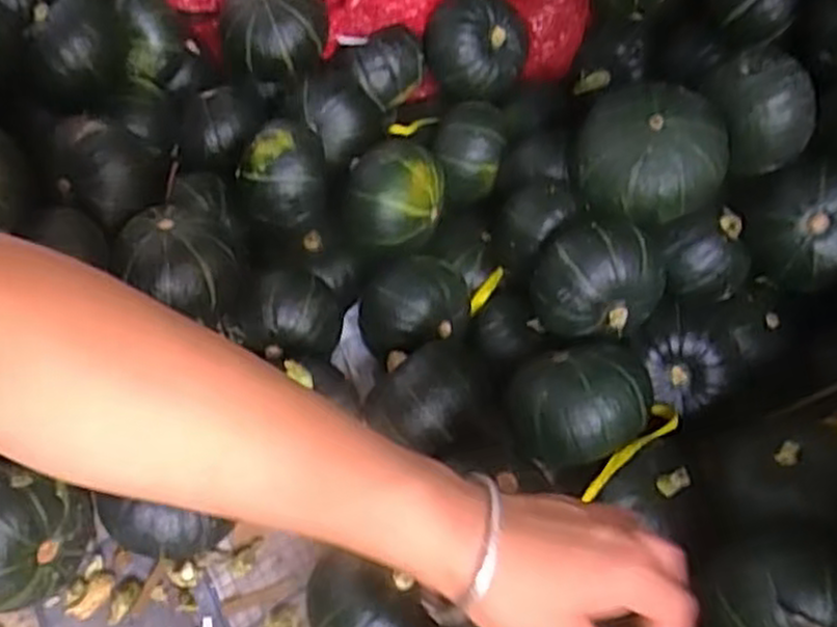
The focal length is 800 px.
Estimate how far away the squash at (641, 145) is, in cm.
57.9
